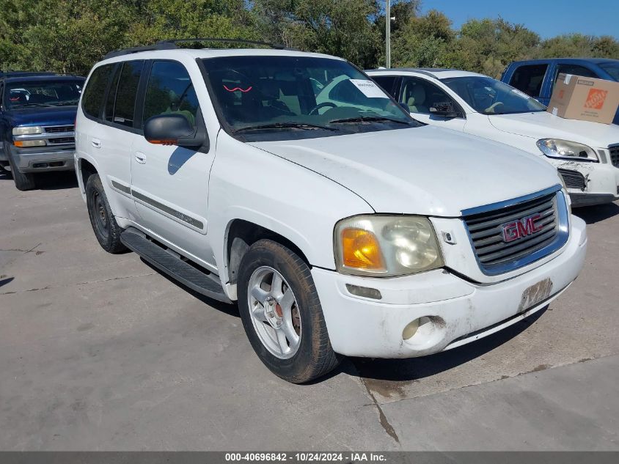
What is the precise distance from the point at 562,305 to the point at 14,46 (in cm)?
2512

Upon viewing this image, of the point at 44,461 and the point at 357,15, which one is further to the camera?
the point at 357,15

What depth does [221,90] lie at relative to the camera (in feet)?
12.7

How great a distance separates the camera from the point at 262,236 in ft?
11.2

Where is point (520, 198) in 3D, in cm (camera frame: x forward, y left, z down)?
(309, -113, -18)

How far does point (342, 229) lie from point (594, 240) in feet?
13.8

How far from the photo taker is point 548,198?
3374 mm

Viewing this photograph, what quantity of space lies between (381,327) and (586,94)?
5764 millimetres

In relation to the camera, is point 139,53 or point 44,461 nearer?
point 44,461

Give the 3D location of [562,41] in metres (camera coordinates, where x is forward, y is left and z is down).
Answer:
(45.08, -19.84, -14.93)

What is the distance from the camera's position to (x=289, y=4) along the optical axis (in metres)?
36.1

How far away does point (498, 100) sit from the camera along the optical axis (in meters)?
7.71

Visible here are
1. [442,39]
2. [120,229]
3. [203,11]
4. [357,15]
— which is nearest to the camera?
[120,229]

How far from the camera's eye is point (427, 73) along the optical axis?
7907 millimetres

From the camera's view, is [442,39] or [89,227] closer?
[89,227]

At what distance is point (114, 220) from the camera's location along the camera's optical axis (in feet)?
18.2

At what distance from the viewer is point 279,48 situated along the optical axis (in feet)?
16.0

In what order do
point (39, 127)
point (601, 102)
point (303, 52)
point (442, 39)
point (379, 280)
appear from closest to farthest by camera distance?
point (379, 280) < point (303, 52) < point (601, 102) < point (39, 127) < point (442, 39)

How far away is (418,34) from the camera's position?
4248 centimetres

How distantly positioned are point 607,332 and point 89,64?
20406 mm

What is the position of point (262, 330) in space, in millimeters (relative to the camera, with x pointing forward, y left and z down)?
(3539, 291, 604)

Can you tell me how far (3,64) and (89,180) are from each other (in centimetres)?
2470

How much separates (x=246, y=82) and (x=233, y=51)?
1.58 feet
